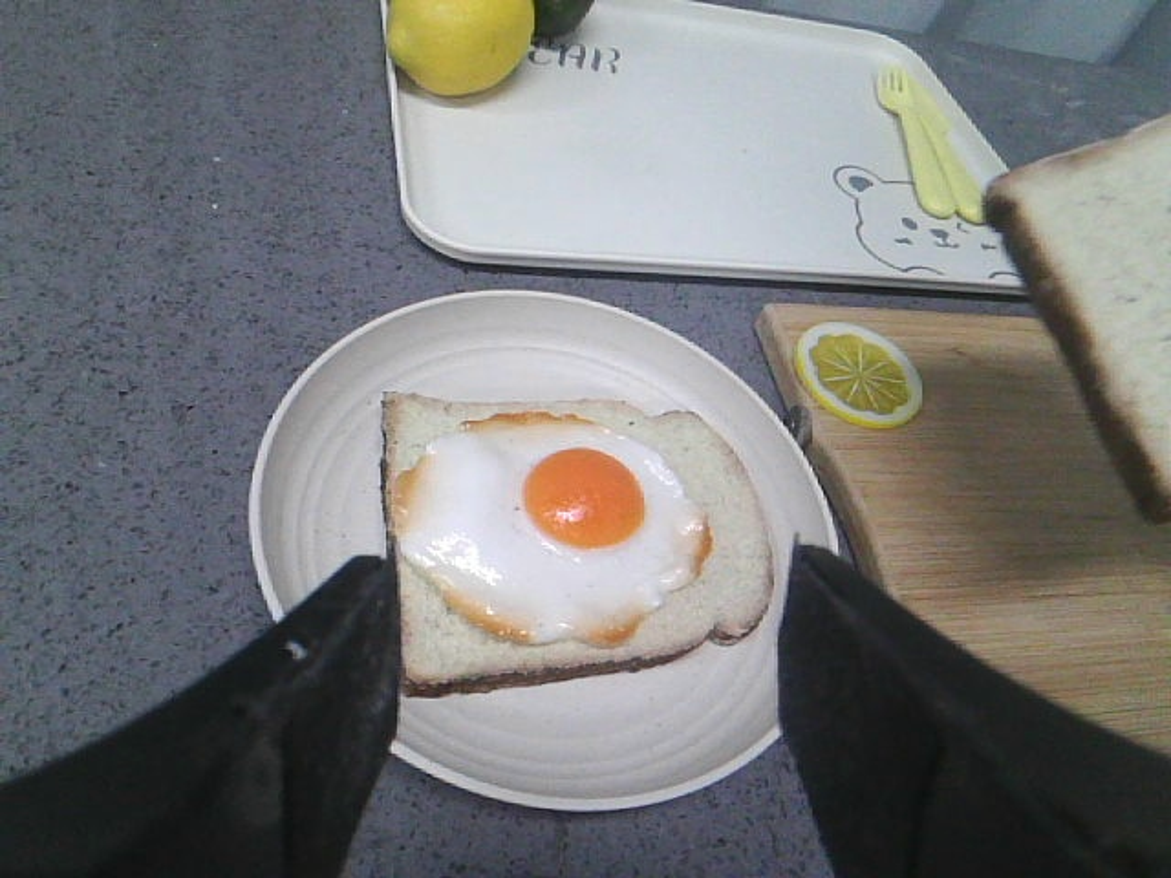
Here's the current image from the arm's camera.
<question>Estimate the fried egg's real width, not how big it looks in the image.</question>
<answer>8.8 cm or so.</answer>
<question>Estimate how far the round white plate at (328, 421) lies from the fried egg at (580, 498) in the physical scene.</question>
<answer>I'd say 9.5 cm.</answer>
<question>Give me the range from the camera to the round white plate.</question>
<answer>31.8 cm from the camera.</answer>
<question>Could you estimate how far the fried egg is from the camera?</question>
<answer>About 30.0 cm.</answer>
